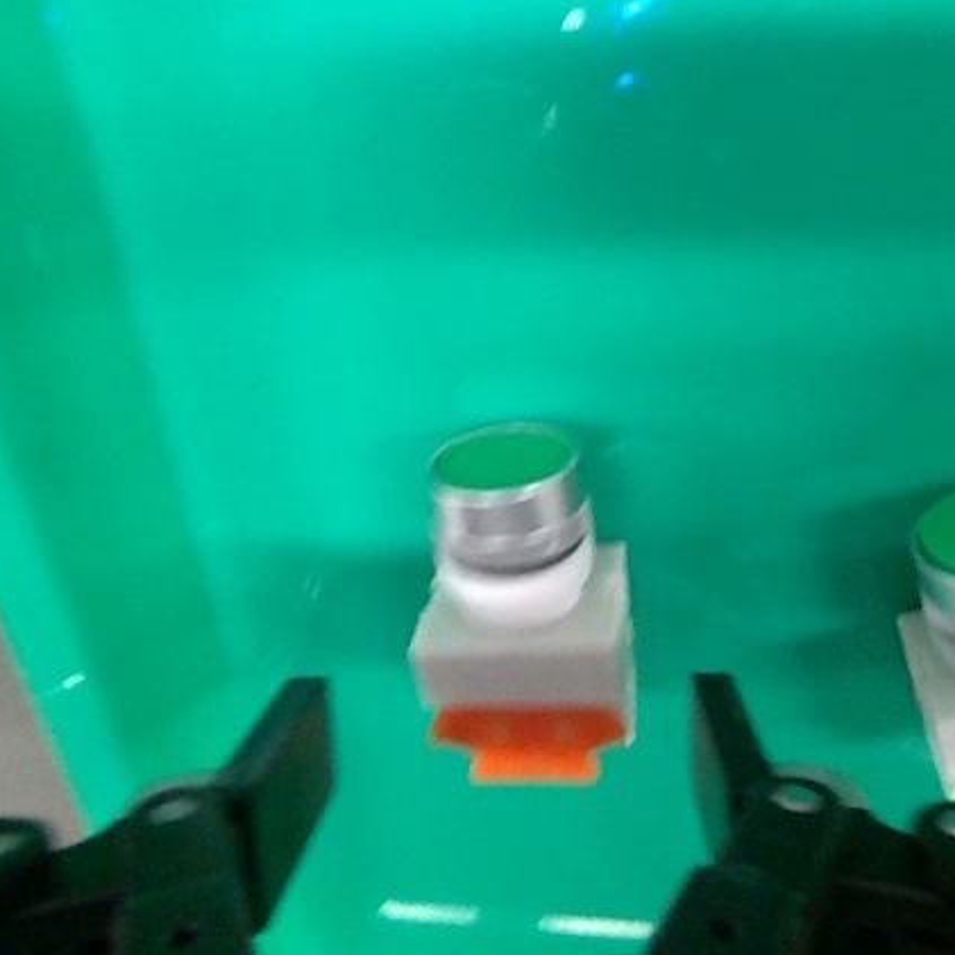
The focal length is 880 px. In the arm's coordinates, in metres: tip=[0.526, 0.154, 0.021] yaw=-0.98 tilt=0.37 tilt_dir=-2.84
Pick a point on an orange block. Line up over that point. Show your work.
Orange block: pixel (520, 627)
Going straight down, the gripper lands at: (512, 750)
Offset right in the image ≈ 0.002 m
Offset up in the image ≈ 0.026 m
Image right, in the arm's axes = (cos(yaw), sin(yaw)) = (cos(-0.98), sin(-0.98)) = (0.557, -0.830)
Image up, in the arm's axes = (-sin(yaw), cos(yaw)) = (0.830, 0.557)
Move = offset right × image right + offset up × image up = 0.002 × (0.557, -0.830) + 0.026 × (0.830, 0.557) = (0.023, 0.013) m
Goal = tip + move = (0.526, 0.154) + (0.023, 0.013) = (0.549, 0.167) m
Length of the move = √(0.023² + 0.013²) = 0.026 m
Lined up to begin with (within 0.02 m)? 0.026 ≥ 0.02, so no
